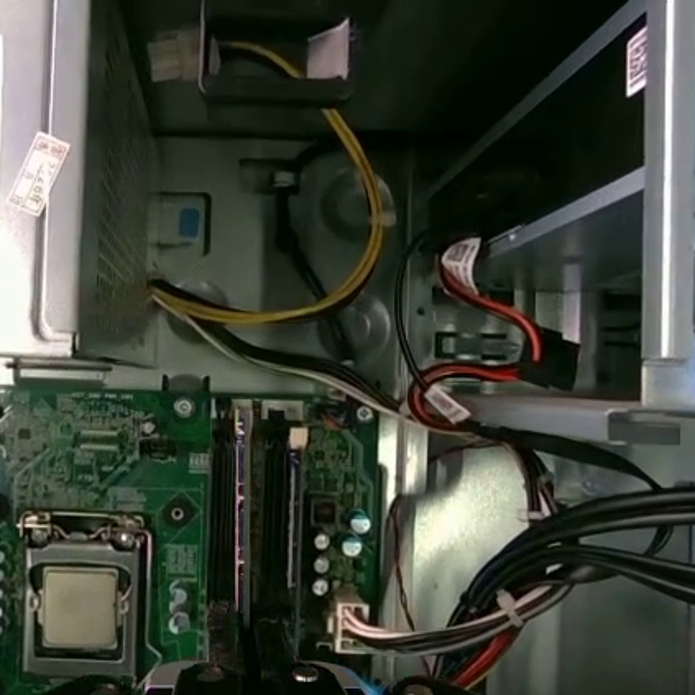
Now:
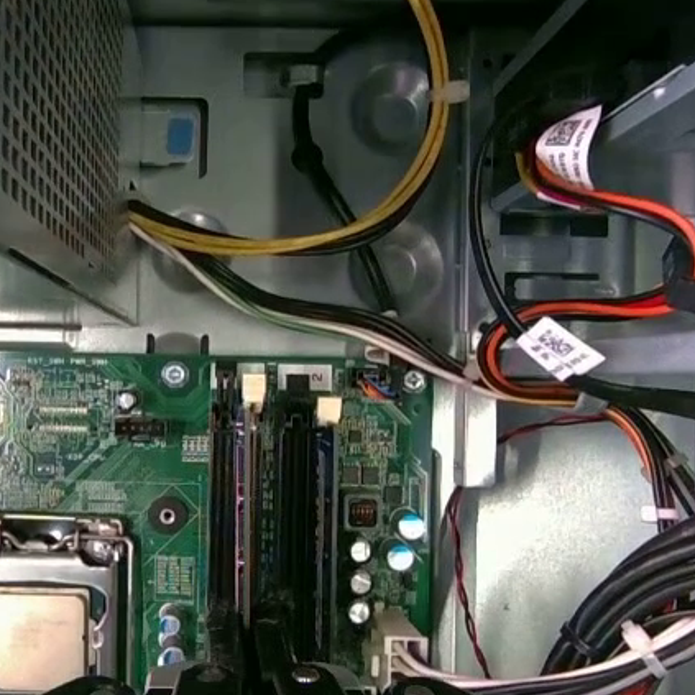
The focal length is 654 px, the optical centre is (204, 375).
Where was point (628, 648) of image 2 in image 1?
[499, 607]
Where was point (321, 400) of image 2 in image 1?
[292, 429]
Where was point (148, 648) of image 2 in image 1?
[162, 613]
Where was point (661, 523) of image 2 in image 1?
[530, 522]
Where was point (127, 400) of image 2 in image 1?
[149, 427]
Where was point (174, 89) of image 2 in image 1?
[185, 186]
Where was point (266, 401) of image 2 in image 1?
[253, 429]
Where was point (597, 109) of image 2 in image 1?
[478, 239]
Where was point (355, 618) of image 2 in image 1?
[317, 591]
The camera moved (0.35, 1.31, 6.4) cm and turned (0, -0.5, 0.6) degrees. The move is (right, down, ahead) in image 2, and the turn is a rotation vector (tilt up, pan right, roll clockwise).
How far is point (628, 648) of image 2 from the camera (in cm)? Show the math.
Same point in image 1: (499, 607)
Lens distortion: small
Without the rotation = (499, 607) rotated by (0, 0.5, -0.6) degrees = (508, 605)
Disparity in x = 508 - 628 = -120 px
Pixels from centre = 508 - 204 = 304 px
Depth = (focal length * move right - pixels from centre * move ahead) / disparity = (654 * 0.35 - 304 * 6.4) / (-120) = (228.9 - 1945.6) / (-120) = -1716.7 / (-120) = 14.3 cm
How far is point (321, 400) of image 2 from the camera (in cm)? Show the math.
Same point in image 1: (292, 429)
Lens distortion: small
Without the rotation = (292, 429) rotated by (0, 0.5, -0.6) degrees = (298, 428)
Disparity in y = 428 - 400 = 28 px
Pixels from centre = 428 - 375 = 53 px
Depth = (focal length * move down - pixels from centre * move ahead) / disparity = (654 * 1.31 - 53 * 6.4) / 28 = (856.74 - 339.2) / 28 = 517.54 / 28 = 18.5 cm
